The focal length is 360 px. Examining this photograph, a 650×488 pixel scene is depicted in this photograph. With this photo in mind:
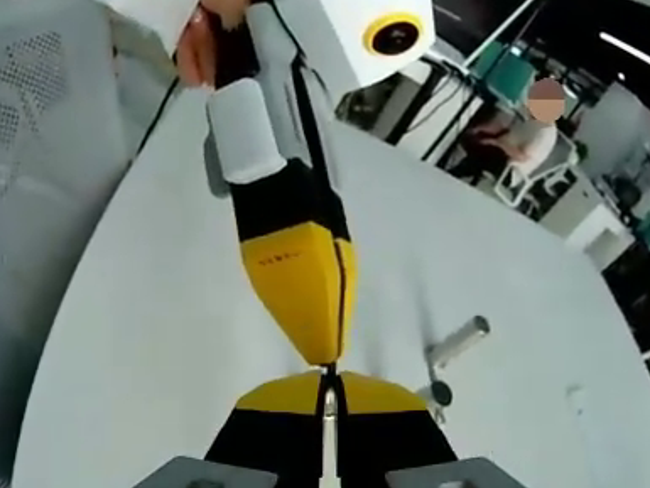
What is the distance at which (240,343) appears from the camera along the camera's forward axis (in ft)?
0.77

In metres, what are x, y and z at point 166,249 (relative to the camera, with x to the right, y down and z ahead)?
(-0.119, 0.005, 0.253)

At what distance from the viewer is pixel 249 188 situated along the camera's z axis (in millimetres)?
112

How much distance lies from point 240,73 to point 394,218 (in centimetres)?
35.1

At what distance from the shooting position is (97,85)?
8.79 inches

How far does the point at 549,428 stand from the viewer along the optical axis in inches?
12.67

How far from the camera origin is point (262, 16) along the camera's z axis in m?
0.11

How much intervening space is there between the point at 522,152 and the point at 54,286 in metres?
2.47

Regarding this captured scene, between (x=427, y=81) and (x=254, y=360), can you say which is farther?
(x=427, y=81)

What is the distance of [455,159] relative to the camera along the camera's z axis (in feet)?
7.88

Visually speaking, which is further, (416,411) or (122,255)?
(122,255)

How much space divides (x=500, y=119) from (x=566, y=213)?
1.52 m

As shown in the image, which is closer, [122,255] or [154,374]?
[154,374]

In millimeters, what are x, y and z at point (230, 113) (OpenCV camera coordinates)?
(-29, -40, 104)

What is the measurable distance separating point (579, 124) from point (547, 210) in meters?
2.05

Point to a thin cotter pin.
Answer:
[330,401]

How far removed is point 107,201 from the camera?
0.26 metres

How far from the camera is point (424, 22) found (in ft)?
0.43
